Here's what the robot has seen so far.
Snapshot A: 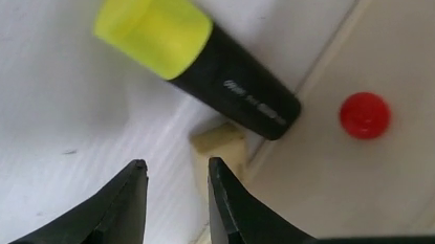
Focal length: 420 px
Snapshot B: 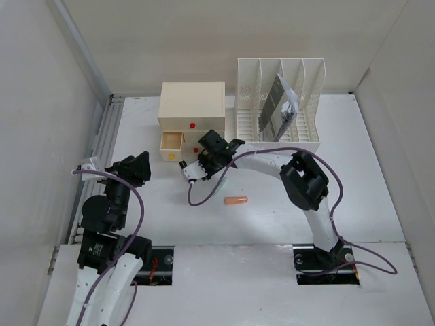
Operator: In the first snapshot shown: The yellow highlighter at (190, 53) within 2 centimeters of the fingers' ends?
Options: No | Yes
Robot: No
